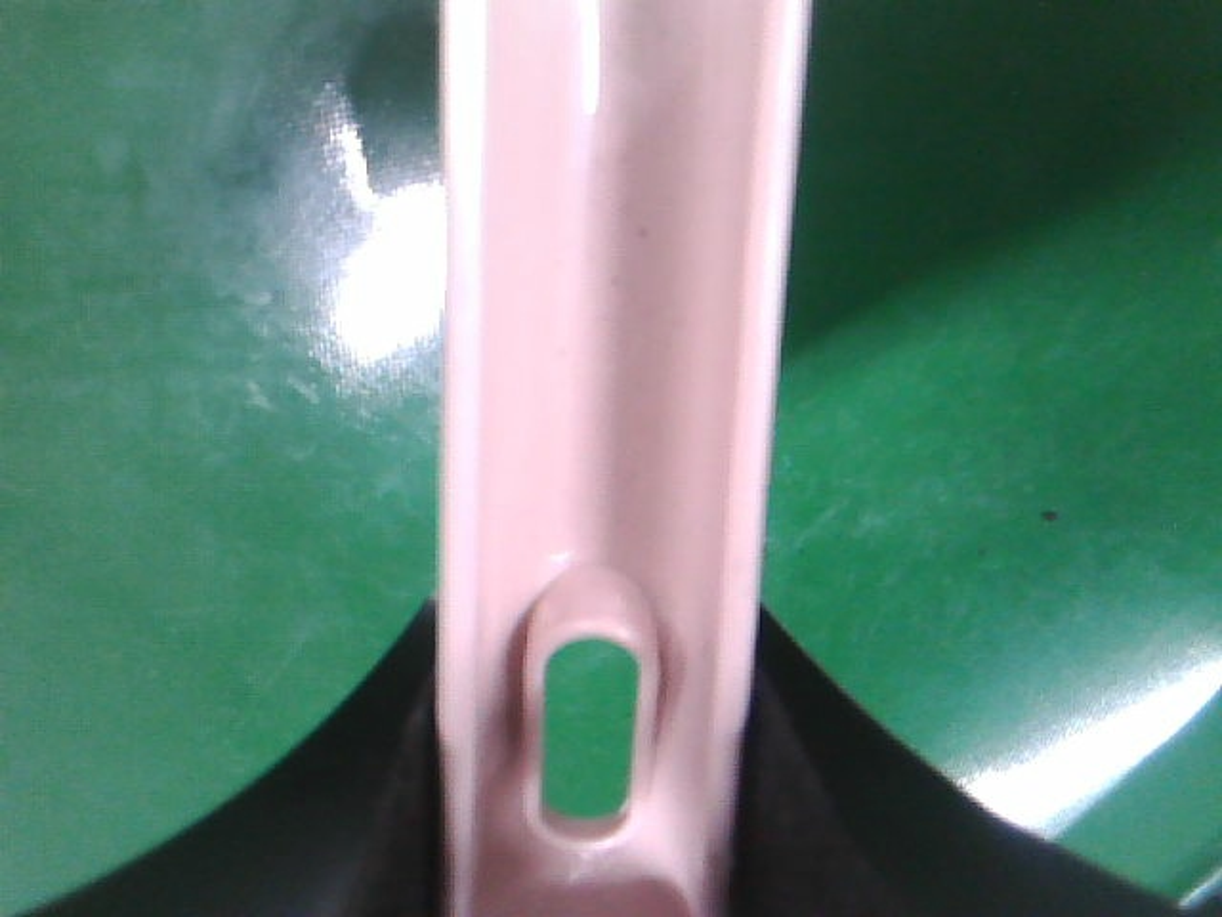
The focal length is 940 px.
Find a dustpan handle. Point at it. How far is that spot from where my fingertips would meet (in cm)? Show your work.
Where the fingertips would meet: pixel (589, 655), depth ≈ 12.0 cm
Dustpan handle: pixel (621, 134), depth ≈ 10.8 cm
Forward = object depth − fingertip depth = 10.8 − 12.0 = -1.2 cm
Right of the fingertips ≈ 0.4 cm
Down from the fingertips ≈ -6.3 cm
Total distance = √(forward² + right² + down²) = √((-1.2)² + 0.4² + (-6.3)²) = 6.4 cm
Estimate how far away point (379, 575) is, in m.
0.203
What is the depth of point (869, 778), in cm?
7.5
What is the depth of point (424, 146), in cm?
15.9
